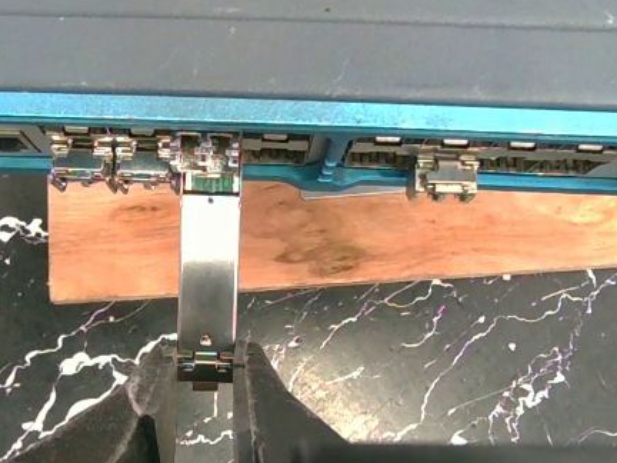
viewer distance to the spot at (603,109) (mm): 119
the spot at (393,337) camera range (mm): 422
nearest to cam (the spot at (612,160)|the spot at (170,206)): spot at (612,160)
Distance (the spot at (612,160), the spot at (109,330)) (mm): 336
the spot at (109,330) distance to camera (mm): 400
